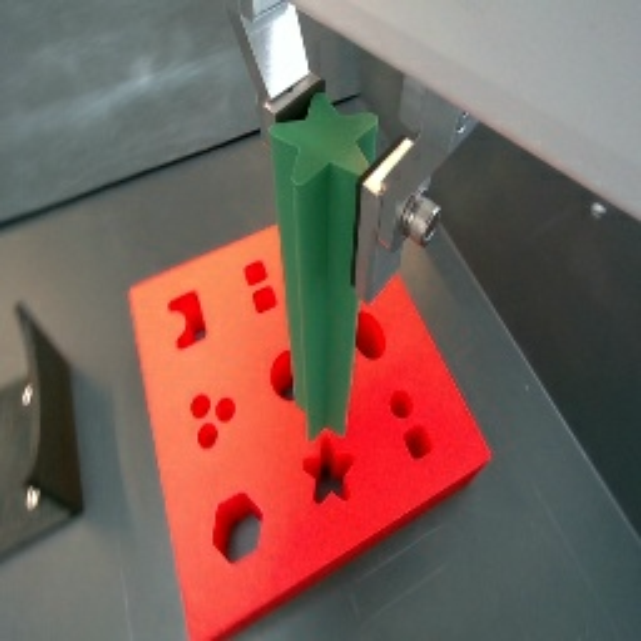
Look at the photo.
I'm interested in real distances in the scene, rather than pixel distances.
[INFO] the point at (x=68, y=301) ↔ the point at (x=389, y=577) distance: 37.0 centimetres
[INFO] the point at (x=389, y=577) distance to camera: 29.9 centimetres
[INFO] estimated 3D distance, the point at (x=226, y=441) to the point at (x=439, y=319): 23.0 centimetres
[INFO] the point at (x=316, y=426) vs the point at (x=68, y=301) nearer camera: the point at (x=316, y=426)
